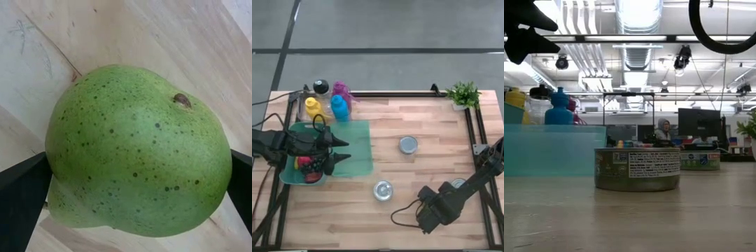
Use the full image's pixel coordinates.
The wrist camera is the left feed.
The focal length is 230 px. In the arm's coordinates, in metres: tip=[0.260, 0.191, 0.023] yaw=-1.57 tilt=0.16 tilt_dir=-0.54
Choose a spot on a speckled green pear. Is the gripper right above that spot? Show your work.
Speckled green pear: at (138, 150)
Spot straight below the gripper: (141, 162)
Gap right in the image ≈ -0.007 m
Gap up in the image ≈ 0.016 m
Image right, in the arm's axes = (cos(yaw), sin(yaw)) = (cos(-1.57), sin(-1.57)) = (0.001, -1.000)
Image up, in the arm's axes = (-sin(yaw), cos(yaw)) = (1.000, 0.001)
Move = gap right * image right + gap up * image up = -0.007 * (0.001, -1.000) + 0.016 * (1.000, 0.001) = (0.016, 0.007) m
Goal = tip + move = (0.260, 0.191) + (0.016, 0.007) = (0.276, 0.198) m
Distance to move = sqrt(0.016^2 + 0.007^2) = 0.017 m
Lined up (within 0.02 m)? 0.017 < 0.02, so yes
